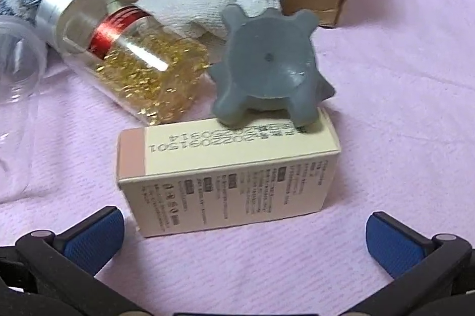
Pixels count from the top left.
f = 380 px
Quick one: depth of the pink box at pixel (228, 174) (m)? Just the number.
0.126
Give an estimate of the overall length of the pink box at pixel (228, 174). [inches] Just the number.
3.0
